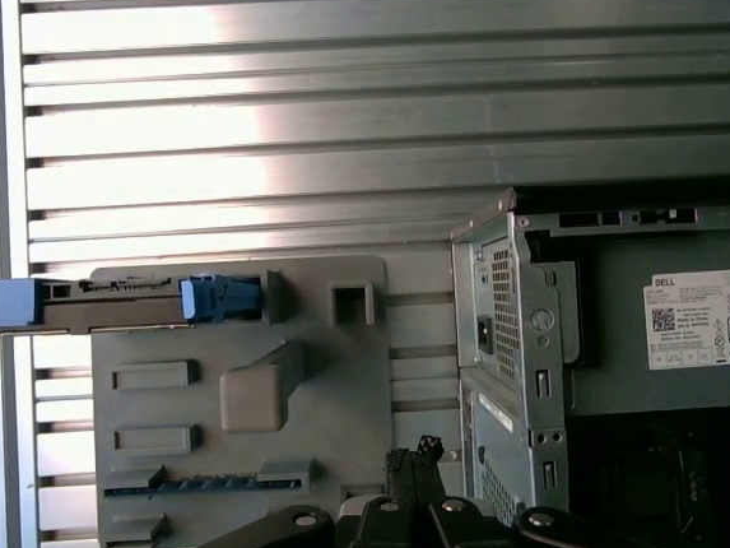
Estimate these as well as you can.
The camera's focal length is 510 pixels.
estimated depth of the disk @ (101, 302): 8.9in
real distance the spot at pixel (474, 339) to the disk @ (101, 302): 9.5in
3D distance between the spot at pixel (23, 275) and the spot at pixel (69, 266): 1.4in
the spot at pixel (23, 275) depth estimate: 15.1in
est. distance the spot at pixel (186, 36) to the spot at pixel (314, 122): 4.7in
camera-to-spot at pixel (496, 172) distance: 15.0in
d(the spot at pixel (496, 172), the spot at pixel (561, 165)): 2.0in
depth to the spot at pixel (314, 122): 15.1in
